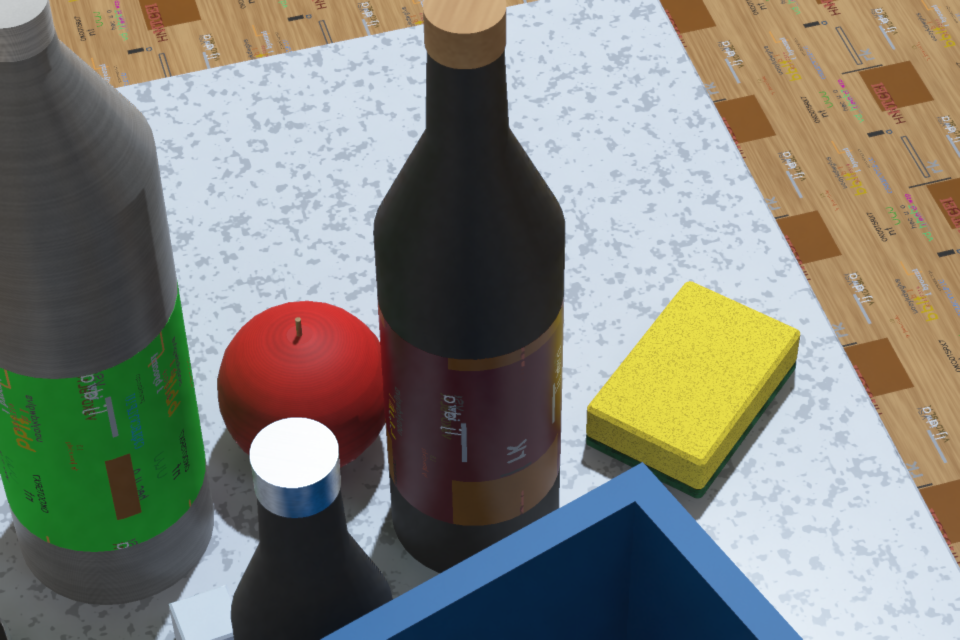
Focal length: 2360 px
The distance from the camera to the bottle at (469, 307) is 35.8 inches.
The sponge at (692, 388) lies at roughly 42.6 inches from the camera.
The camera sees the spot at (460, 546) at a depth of 40.5 inches.
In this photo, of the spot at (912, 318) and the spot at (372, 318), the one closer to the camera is the spot at (372, 318).
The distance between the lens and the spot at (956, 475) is 72.2 inches.
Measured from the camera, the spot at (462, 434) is 38.1 inches away.
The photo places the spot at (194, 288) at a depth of 45.8 inches.
